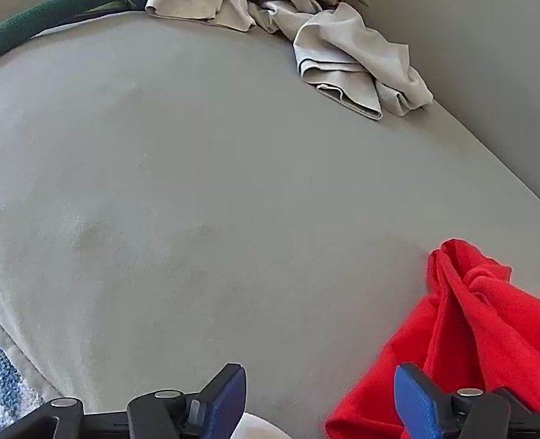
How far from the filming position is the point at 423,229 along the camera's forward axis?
0.426m

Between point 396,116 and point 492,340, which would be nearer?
point 492,340

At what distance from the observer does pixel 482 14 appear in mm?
635

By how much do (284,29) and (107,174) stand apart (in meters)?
0.333

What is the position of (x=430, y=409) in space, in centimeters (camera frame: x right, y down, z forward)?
(3.5, 4.2, 9.5)

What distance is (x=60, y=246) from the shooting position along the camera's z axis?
247mm

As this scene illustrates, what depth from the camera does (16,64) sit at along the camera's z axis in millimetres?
323

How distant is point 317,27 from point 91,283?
1.319ft

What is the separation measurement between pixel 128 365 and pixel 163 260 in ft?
0.204

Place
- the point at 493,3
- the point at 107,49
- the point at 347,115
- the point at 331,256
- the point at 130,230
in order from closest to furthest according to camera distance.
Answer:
the point at 130,230 < the point at 331,256 < the point at 107,49 < the point at 347,115 < the point at 493,3

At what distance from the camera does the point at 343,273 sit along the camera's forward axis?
331 mm

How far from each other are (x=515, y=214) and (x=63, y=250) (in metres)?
0.518

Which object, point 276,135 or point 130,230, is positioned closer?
point 130,230

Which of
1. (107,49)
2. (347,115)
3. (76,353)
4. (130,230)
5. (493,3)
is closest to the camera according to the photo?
(76,353)

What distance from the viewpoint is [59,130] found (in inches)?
11.47

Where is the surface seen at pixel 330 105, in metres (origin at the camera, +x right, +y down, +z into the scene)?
(0.062, -0.120, 0.489)

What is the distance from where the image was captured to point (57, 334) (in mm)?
236

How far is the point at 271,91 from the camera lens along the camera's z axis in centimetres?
45.3

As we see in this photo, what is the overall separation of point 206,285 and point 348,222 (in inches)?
6.00

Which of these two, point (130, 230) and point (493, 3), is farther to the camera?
point (493, 3)

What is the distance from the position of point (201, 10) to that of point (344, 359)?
0.403 m

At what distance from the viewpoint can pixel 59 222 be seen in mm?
252

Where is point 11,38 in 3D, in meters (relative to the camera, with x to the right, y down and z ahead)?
(-0.219, -0.153, 0.335)
